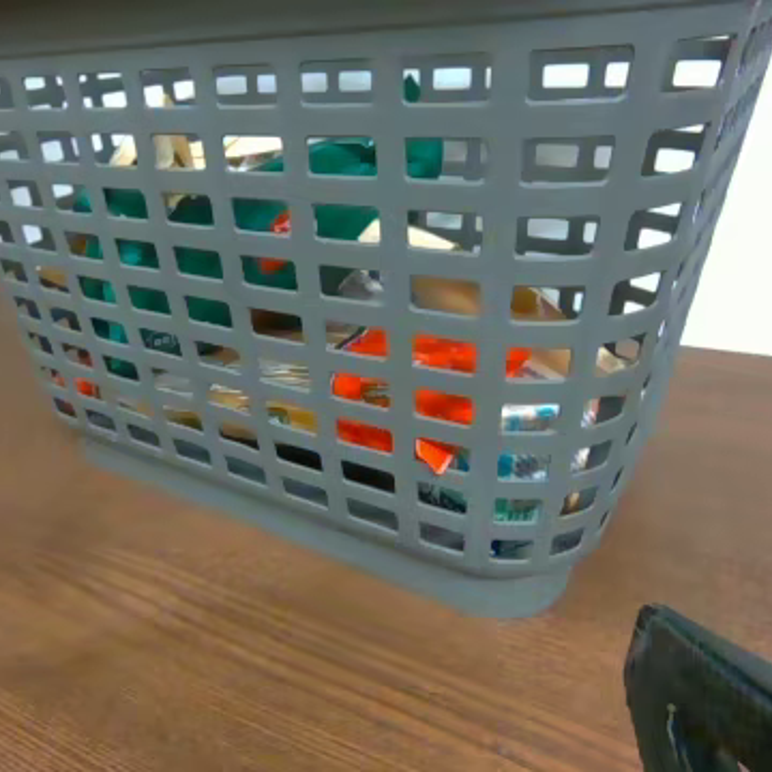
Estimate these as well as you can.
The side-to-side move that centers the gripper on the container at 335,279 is 0.02 m to the right.
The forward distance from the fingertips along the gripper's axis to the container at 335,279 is 0.19 m.
